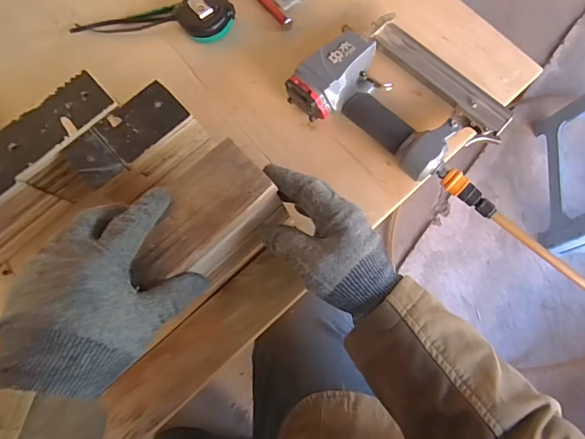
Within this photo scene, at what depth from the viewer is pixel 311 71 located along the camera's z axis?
448mm

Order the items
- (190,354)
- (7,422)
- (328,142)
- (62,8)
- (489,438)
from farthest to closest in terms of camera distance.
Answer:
1. (62,8)
2. (328,142)
3. (190,354)
4. (489,438)
5. (7,422)

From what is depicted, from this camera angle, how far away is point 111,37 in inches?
22.08

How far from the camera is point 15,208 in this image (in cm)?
45.6

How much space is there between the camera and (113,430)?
0.435 meters

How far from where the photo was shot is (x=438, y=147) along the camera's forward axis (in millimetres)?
423

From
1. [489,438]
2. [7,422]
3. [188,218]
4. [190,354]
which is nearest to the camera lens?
[7,422]

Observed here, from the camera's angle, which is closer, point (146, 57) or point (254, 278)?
point (254, 278)

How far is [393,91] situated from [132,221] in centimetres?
33.1

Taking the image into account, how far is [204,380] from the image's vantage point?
44.4cm

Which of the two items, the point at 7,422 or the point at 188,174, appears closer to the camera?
the point at 7,422

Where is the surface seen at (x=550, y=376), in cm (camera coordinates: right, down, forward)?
(61.7, 37.1, 92.2)

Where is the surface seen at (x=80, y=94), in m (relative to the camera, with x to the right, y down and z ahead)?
(-0.215, -0.131, 0.442)

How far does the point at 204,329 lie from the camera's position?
0.448 meters

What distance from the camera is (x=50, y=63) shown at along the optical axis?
569 mm

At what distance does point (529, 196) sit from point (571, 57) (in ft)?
1.459

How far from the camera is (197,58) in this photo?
53.6 cm

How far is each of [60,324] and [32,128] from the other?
246mm

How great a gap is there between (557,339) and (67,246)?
1.039 meters

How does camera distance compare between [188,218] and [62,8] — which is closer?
[188,218]

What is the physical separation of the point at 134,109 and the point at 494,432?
43.4 centimetres

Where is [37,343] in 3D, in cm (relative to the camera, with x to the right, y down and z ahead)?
(-15.7, 7.6, 28.8)

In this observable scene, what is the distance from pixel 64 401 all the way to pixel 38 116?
0.295m
